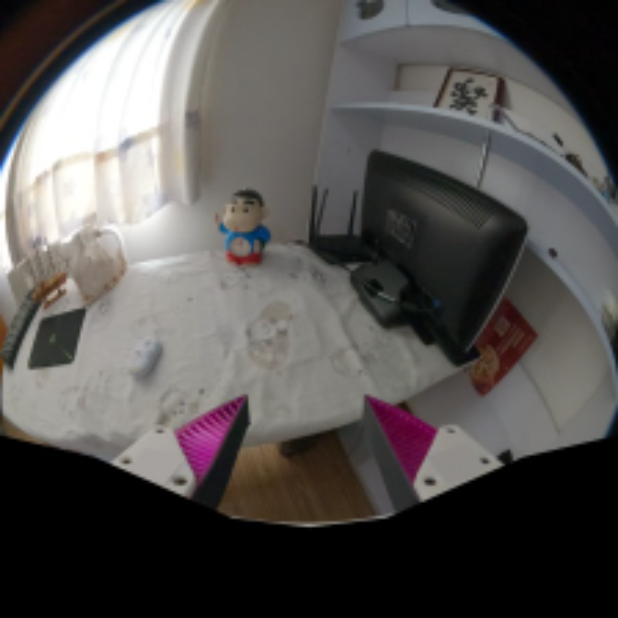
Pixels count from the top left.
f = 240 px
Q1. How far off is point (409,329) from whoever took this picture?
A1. 0.610m

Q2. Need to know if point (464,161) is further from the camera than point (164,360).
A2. yes

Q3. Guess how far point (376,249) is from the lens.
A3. 0.705m

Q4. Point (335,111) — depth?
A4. 0.698m

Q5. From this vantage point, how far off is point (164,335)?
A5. 0.469m

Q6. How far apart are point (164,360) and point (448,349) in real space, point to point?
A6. 0.665m

